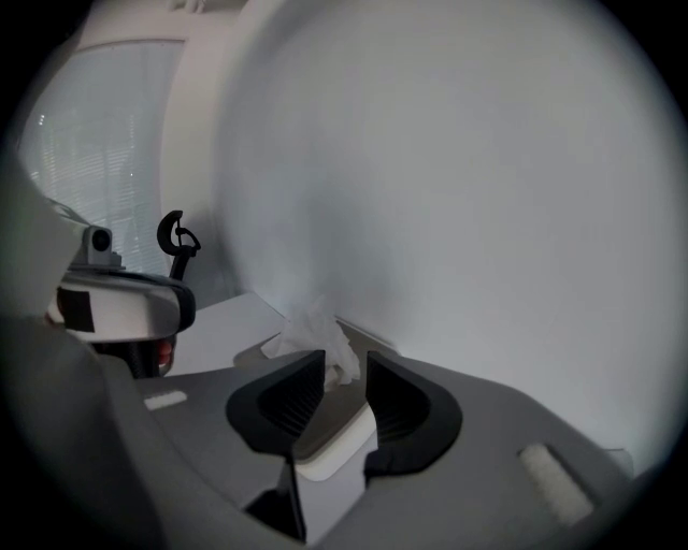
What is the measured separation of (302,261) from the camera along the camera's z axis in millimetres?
233

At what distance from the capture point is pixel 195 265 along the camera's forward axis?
71.1 centimetres

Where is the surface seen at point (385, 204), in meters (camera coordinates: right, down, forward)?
(0.034, -0.058, 0.129)

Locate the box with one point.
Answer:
(321, 430)

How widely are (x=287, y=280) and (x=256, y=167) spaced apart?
231mm

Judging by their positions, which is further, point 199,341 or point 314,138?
point 199,341

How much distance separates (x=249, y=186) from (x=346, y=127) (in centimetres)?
27.3

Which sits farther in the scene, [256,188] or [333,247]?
[256,188]

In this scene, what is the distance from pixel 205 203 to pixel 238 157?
62.9 cm

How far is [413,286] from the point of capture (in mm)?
135

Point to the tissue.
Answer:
(311, 331)

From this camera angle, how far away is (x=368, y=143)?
0.392ft

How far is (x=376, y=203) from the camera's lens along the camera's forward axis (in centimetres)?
13.4

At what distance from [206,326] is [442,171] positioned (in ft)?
1.45

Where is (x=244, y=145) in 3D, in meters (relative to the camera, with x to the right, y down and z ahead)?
(-0.230, -0.291, 0.277)

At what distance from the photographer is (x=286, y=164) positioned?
198 millimetres

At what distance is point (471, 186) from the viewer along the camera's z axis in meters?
0.09

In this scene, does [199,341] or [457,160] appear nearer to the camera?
[457,160]

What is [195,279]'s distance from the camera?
0.72 metres
